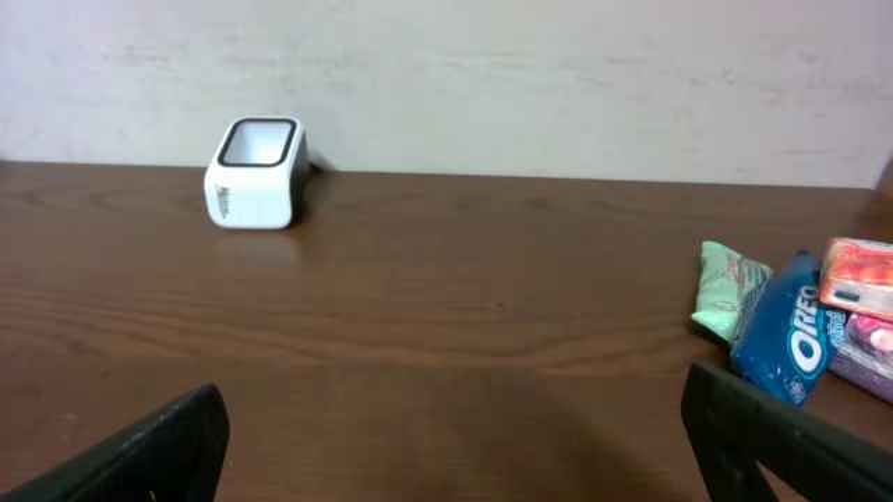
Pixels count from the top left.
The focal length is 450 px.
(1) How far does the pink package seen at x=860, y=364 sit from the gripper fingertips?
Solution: Approximately 0.349 metres.
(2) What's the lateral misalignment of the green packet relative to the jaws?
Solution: 0.238 metres right.
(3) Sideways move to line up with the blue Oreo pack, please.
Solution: 0.224 metres right.
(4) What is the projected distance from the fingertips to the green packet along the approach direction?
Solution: Approximately 0.259 metres.
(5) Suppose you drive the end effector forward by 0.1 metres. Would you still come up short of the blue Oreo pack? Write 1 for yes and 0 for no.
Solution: 1
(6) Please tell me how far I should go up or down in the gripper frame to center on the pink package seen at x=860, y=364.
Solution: 0.124 metres down.
